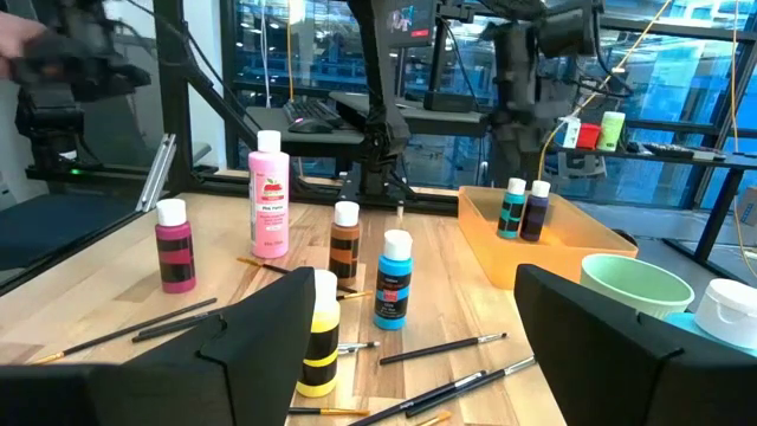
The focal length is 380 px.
Guess how far the yellow bottle at x=316, y=382 is from the lens. [millimetres] A rough figure will do. Number only.
297
how far should the hand go to the side and up or down to be in front of the yellow bottle at x=316, y=382
[millimetres] A rough figure will do. Number only. Count right and up as positive.
-65, -173
Up or down from the gripper's aim in the wrist cam: how far to the green cup at x=621, y=277? [millimetres] A rough figure will do. Number only. Use signs: + is up.
-124
Euclidean distance, fingertips → the tall pink bottle at x=269, y=160? [millimetres] A rough figure will do. Number only.
395
The gripper must shift which way to line up with the green cup at x=621, y=277, left or right?
right
How far does the hand have to reach forward to get level with the green cup at x=621, y=277? [millimetres] A rough figure will do. Number only.
213
